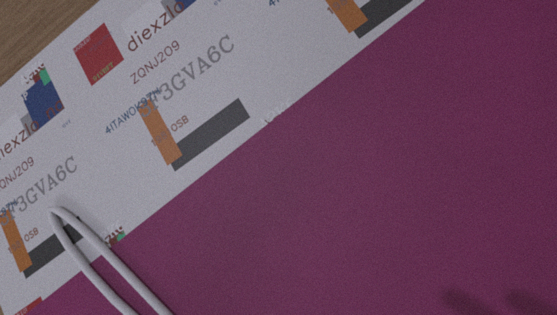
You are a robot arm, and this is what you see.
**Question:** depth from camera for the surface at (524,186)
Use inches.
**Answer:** 8.7 inches

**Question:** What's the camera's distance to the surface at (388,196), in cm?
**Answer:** 24.1 centimetres

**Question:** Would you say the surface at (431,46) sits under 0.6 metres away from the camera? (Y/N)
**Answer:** Y

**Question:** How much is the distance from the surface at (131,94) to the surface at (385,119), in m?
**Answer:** 0.182 metres

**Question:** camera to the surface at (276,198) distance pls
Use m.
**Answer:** 0.261 metres

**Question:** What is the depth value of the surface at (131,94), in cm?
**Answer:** 30.2 centimetres

